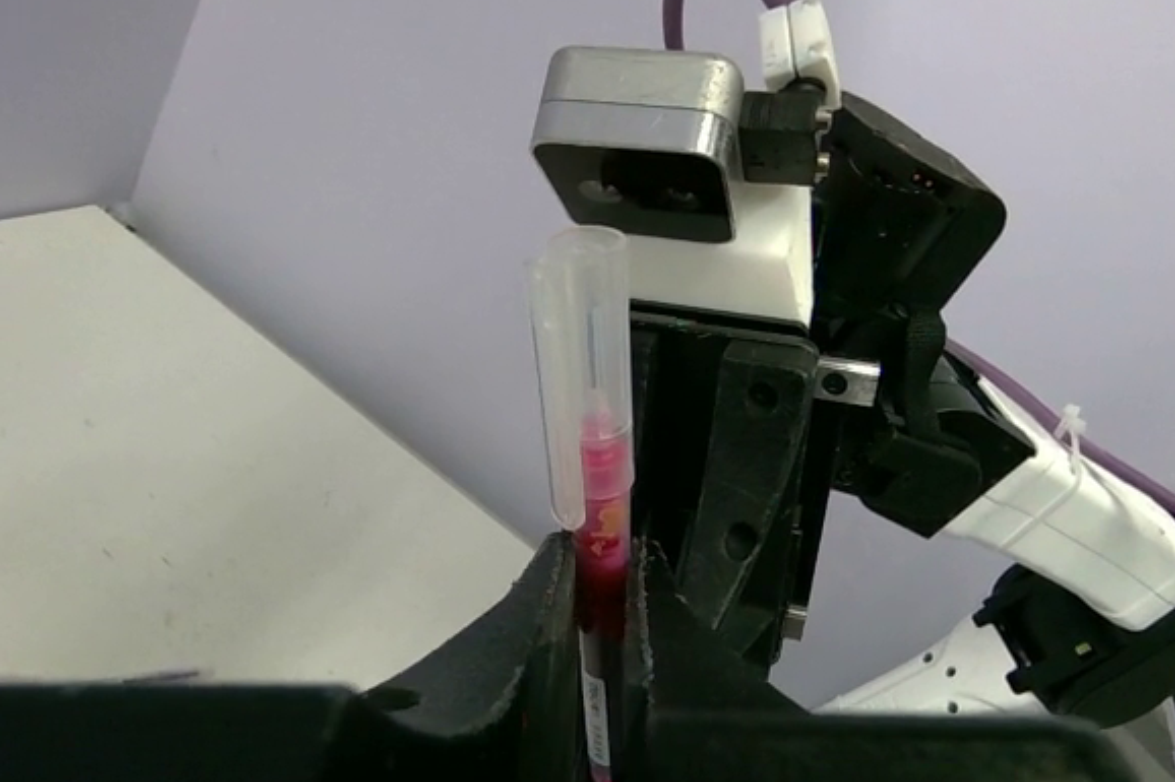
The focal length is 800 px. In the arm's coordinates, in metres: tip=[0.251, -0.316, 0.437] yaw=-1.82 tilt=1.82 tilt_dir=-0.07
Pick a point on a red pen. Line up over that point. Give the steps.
Red pen: pixel (602, 547)
Spot straight below the gripper: below the image
Gap right in the image ≈ -0.008 m
Gap up in the image ≈ -0.013 m, after correcting for the viewing angle (in raw pixels, the point is above the landing spot)
Image right, in the arm's axes = (cos(yaw), sin(yaw)) = (cos(-1.82), sin(-1.82)) = (-0.247, -0.969)
Image up, in the arm's axes = (-sin(yaw), cos(yaw)) = (0.969, -0.247)
Move = gap right * image right + gap up * image up = -0.008 * (-0.247, -0.969) + (-0.013) * (0.969, -0.247) = (-0.011, 0.011) m
Target = tip + move = (0.251, -0.316) + (-0.011, 0.011) = (0.240, -0.305) m
Distance to move = sqrt((-0.011)^2 + 0.011^2) = 0.016 m
Lined up to begin with (within 0.02 m)? 0.016 < 0.02, so yes
